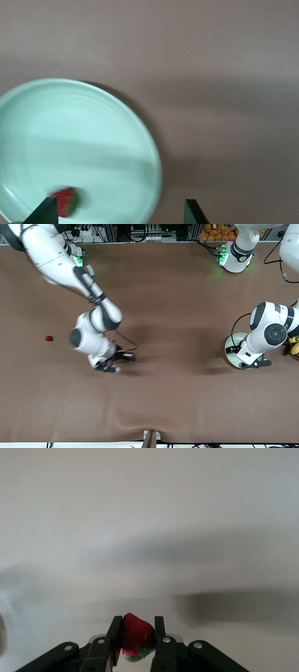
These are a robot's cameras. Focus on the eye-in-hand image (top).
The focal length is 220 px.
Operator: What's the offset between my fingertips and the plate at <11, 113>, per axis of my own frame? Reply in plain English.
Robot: The fingertips need to go 12.5 centimeters to the left, 7.3 centimeters up and 7.6 centimeters forward.
